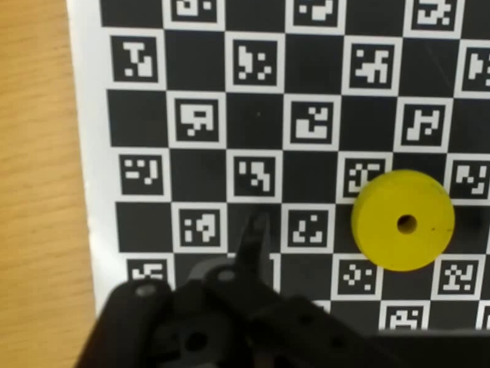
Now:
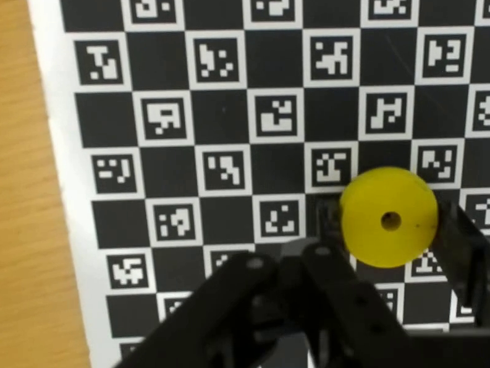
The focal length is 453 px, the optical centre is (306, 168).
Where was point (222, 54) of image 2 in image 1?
[261, 56]
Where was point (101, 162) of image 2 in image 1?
[128, 162]
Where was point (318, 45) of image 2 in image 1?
[359, 52]
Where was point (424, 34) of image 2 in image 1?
[466, 46]
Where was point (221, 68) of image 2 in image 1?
[259, 71]
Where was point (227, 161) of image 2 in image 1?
[258, 166]
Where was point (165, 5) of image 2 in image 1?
[206, 4]
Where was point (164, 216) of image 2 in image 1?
[190, 221]
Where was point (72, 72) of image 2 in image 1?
[106, 67]
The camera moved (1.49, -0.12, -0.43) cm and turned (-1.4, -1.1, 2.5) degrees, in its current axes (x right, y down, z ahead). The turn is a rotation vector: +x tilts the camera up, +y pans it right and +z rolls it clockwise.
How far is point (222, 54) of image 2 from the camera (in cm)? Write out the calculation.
Match in image 1: (261, 56)
Lens distortion: small
Corrected for the turn = (261, 56) rotated by (1.4, 1.1, -2.5) degrees = (264, 46)
Parallax in x = 264 − 222 = 42 px
Pixels from centre = 264 − 306 = -42 px
Depth = (focal length × move right − pixels from centre × move ahead) ÷ parallax = (453 × 1.49 − (-42) × (-0.43)) ÷ 42 = (674.97 − 18.06) ÷ 42 = 656.91 ÷ 42 = 15.6 cm
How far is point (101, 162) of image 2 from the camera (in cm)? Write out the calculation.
Match in image 1: (128, 162)
Lens distortion: small
Corrected for the turn = (128, 162) rotated by (1.4, 1.1, -2.5) degrees = (138, 159)
Parallax in x = 138 − 101 = 37 px
Pixels from centre = 138 − 306 = -168 px
Depth = (focal length × move right − pixels from centre × move ahead) ÷ parallax = (453 × 1.49 − (-168) × (-0.43)) ÷ 37 = (674.97 − 72.24) ÷ 37 = 602.73 ÷ 37 = 16.3 cm
